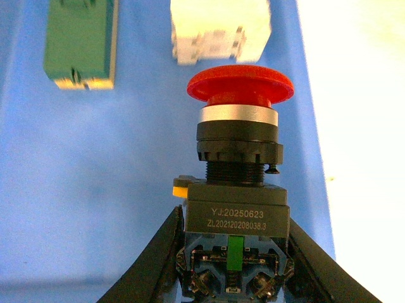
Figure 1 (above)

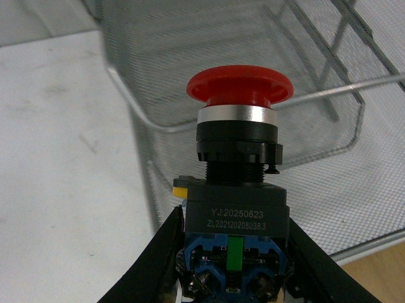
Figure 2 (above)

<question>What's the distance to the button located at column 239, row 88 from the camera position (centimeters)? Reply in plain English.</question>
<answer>About 7.9 cm.</answer>
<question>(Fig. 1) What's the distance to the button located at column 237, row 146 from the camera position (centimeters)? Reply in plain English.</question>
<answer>7.9 cm or so.</answer>
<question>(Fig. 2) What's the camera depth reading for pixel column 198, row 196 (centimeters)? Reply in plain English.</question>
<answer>Estimated at 7.6 cm.</answer>
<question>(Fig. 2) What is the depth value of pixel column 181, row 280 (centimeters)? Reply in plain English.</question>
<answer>I'd estimate 8.0 cm.</answer>
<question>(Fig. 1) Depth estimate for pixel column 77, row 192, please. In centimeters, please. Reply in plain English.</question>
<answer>That's 18.3 cm.</answer>
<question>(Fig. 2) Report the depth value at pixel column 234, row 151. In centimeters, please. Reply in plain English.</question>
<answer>About 7.9 cm from the camera.</answer>
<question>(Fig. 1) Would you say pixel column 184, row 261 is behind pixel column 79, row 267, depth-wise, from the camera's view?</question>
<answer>No</answer>
